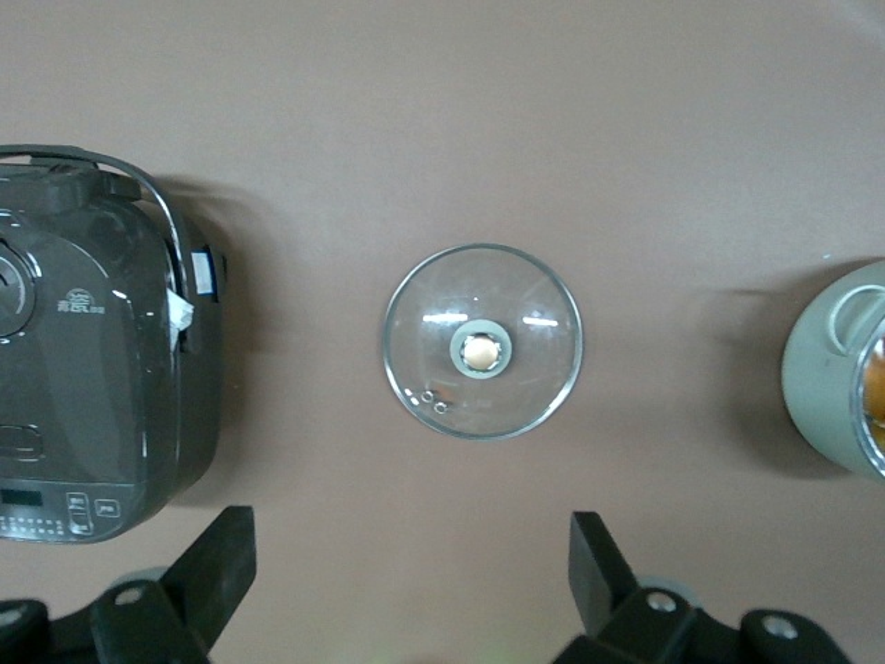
The real-world width of the lid seen at (531, 299) is close to 24.3 cm.
The lid seen at (531, 299) has a depth from the camera of 64.2 cm.
